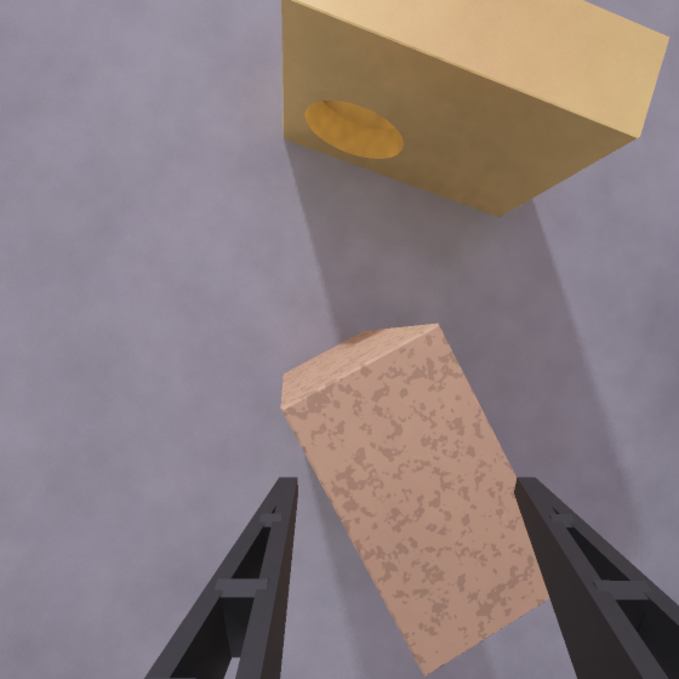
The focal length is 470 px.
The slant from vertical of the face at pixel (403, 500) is 90°.
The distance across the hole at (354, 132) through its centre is 52 mm.
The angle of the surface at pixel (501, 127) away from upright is 0°.
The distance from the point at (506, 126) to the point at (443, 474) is 142 mm.
